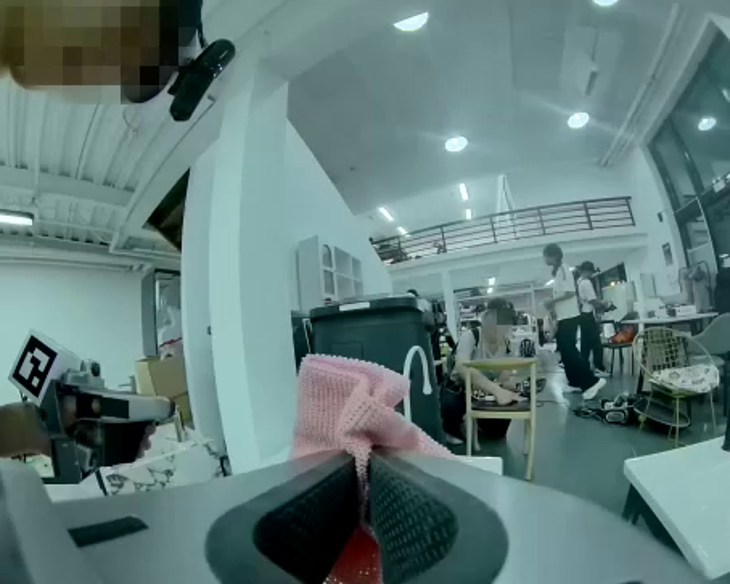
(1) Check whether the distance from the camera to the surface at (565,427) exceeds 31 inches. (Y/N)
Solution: Y
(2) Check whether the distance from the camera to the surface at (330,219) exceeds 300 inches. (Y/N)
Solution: N
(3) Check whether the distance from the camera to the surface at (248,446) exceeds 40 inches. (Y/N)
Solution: N
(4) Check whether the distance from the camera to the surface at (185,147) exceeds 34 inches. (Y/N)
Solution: Y
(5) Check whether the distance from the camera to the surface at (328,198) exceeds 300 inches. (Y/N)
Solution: N
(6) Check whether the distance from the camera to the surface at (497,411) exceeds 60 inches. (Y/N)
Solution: N
